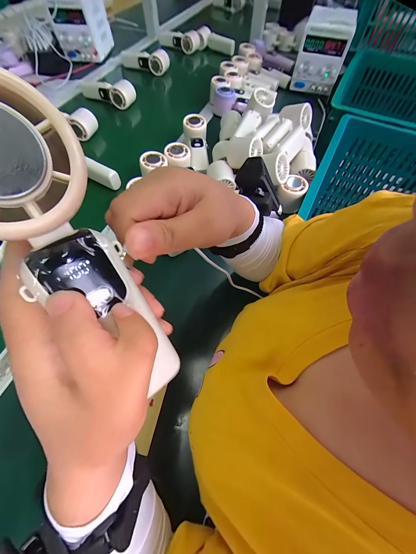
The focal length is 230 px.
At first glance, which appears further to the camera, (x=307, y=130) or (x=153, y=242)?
(x=307, y=130)

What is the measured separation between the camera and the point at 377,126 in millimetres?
540

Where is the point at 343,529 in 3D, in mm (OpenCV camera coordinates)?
(73, 135, 120)

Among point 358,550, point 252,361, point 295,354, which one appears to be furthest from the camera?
point 252,361

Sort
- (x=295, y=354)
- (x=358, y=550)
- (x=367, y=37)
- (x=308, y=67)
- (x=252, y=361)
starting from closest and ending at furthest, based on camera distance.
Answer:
(x=358, y=550), (x=295, y=354), (x=252, y=361), (x=308, y=67), (x=367, y=37)

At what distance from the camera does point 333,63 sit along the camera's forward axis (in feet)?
1.998

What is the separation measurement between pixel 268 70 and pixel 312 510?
0.984m

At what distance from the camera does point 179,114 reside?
40.38 inches

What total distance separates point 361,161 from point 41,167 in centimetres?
77.7

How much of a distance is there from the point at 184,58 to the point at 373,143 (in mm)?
825

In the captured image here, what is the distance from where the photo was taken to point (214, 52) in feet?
2.970

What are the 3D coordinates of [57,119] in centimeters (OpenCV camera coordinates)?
(-5.5, -5.7, 8.4)

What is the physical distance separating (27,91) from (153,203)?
6.5 cm

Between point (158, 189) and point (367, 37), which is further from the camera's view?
point (367, 37)

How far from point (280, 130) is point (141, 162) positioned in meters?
0.293

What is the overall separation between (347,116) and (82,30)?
2.858 feet

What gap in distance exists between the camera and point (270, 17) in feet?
2.751

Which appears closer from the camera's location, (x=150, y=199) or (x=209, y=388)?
(x=150, y=199)

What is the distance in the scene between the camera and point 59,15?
0.725m

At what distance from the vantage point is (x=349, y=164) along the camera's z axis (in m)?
0.648

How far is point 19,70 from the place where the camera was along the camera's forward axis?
77.7 centimetres

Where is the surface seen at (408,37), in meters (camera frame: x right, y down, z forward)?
(0.617, -0.738, 0.700)

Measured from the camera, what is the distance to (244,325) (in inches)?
10.40
